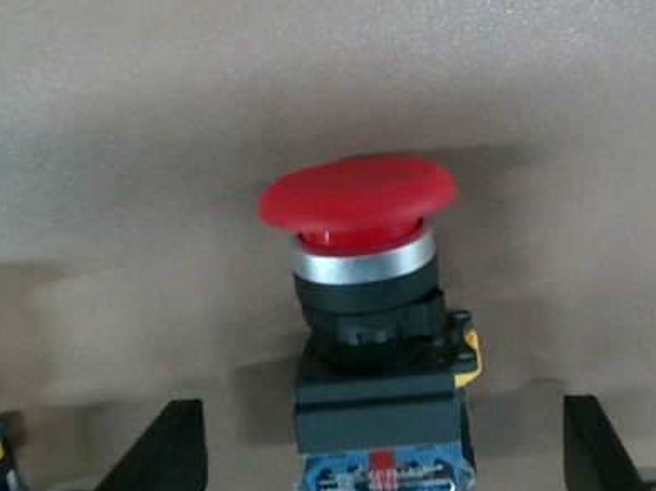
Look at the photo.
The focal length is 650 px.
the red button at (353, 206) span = 3.8 cm
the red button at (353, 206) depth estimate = 12.6 cm
